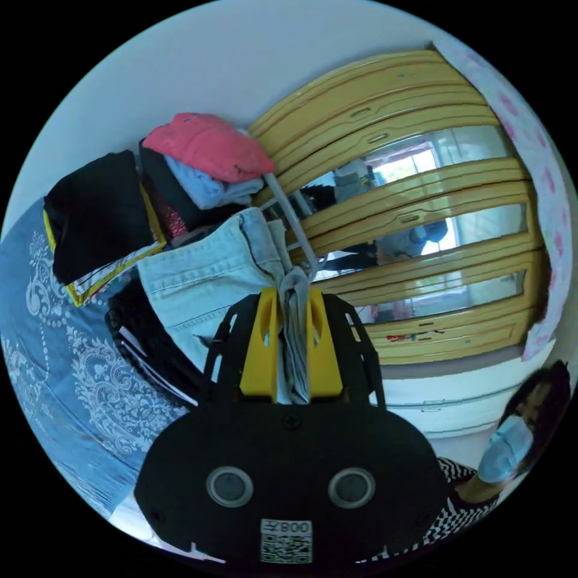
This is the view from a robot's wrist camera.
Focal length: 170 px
Nearer to camera: the spot at pixel (404, 211), or the spot at pixel (426, 339)? Tell me briefly.
Going with the spot at pixel (404, 211).
If I drew a straight line from the spot at pixel (273, 177) to the spot at pixel (191, 226), how long would it be? Answer in a sentence.
That's roughly 19.0 in.
Compare the depth of the spot at pixel (433, 311) and the spot at pixel (191, 226). Which is farther? Answer in a sentence.
The spot at pixel (433, 311) is deeper.
How far apart are the spot at pixel (433, 311) and the spot at pixel (426, 339) in real space, point to point? Tell me briefly.
~9.6 in
What distance is there between the spot at pixel (404, 211) and the spot at pixel (399, 356)? Answer in a sentence.
It's about 44.5 in.
Which object lies further away from the lens, the spot at pixel (273, 177) or the spot at pixel (399, 356)? Tell me briefly.
Farther: the spot at pixel (399, 356)
